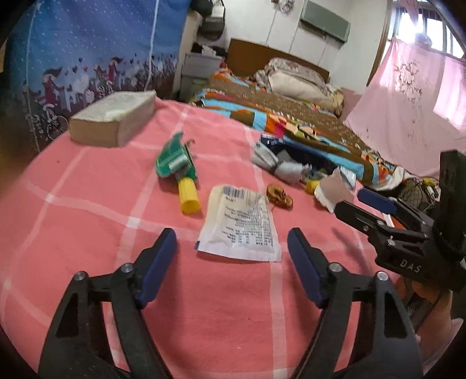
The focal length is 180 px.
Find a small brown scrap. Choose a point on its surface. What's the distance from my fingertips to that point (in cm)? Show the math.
Where the fingertips would meet: pixel (229, 232), depth ≈ 13.1 cm
Small brown scrap: pixel (280, 197), depth ≈ 16.9 cm
Forward = object depth - fingertip depth = 16.9 - 13.1 = 3.8 cm
Right of the fingertips ≈ 4.9 cm
Down from the fingertips ≈ -2.4 cm
Distance = sqrt(forward^2 + right^2 + down^2) = sqrt(3.8^2 + 4.9^2 + (-2.4)^2) = 6.6 cm
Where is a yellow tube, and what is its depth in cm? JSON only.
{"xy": [189, 196], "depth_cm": 13.6}
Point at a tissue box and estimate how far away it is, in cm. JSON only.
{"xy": [114, 119], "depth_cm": 16.4}
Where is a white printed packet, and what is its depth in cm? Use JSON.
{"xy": [239, 224], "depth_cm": 13.4}
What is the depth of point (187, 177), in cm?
15.3
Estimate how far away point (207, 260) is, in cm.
11.3
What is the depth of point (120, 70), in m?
0.603
